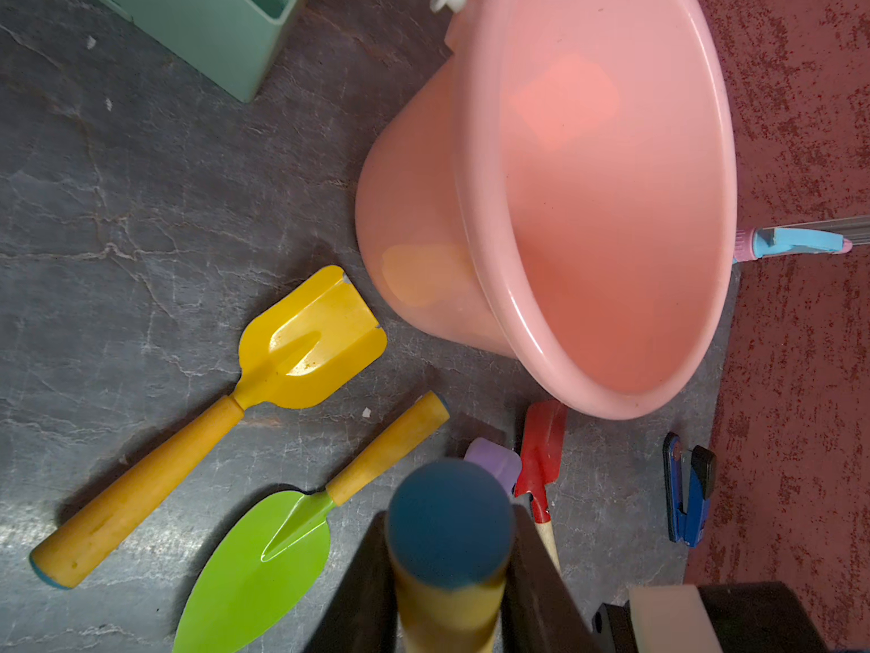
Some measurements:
Would a small pan to the left move the yellow handle at pixel <73, 550> closer to the edge of the picture?
no
Which horizontal direction in the camera image points from the yellow shovel at pixel <315, 339> toward the yellow handle at pixel <73, 550>: left or right?
left
Which way should I push the red shovel at pixel <546, 417> to get it farther from the yellow shovel at pixel <315, 339>: left or right, from the camera's view?
right
